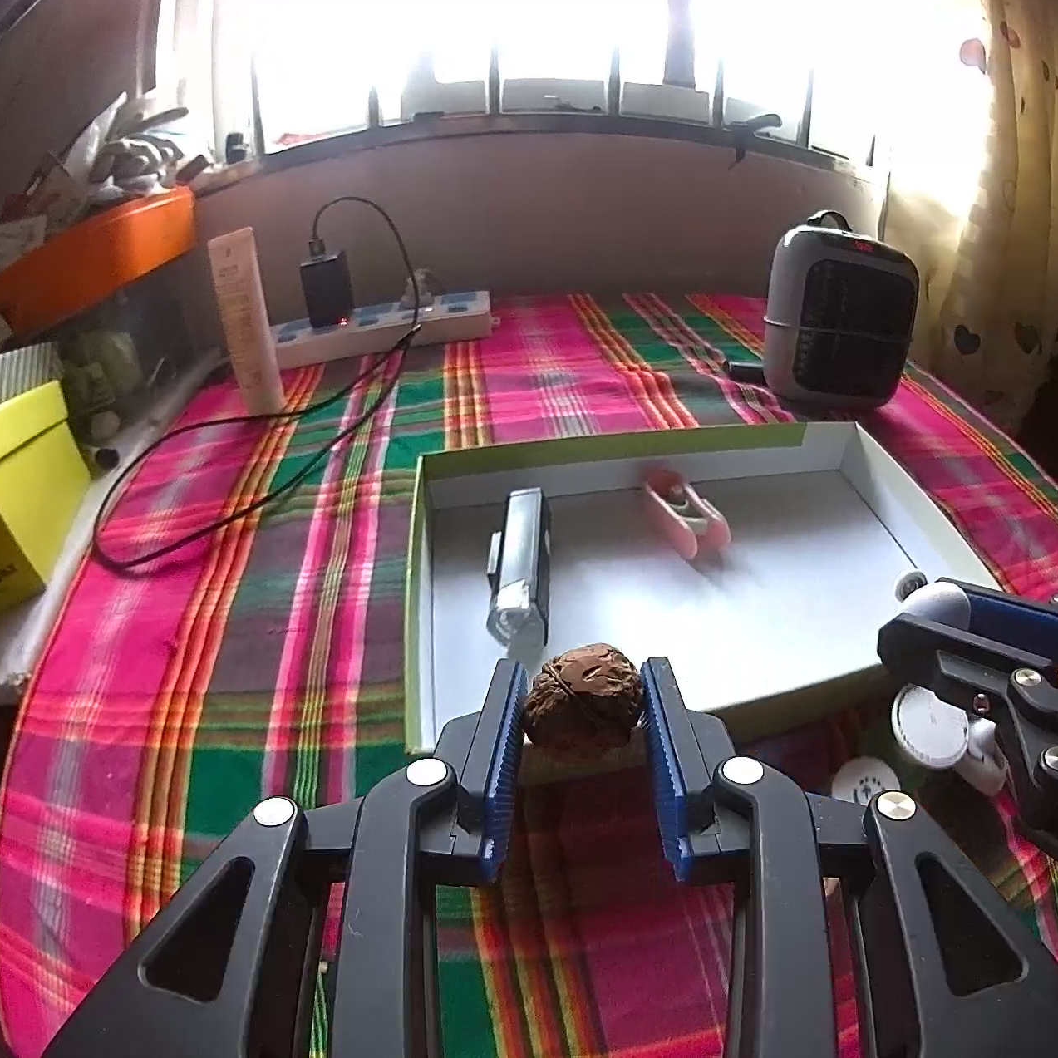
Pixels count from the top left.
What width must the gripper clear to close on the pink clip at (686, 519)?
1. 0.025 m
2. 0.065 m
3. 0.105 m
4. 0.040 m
1
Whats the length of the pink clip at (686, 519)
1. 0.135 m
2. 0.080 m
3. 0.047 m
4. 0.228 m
3
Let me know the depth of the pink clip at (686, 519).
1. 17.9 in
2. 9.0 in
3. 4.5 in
2
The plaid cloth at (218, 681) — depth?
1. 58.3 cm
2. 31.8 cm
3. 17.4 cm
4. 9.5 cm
3
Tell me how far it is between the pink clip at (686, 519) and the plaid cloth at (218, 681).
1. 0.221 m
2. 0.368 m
1
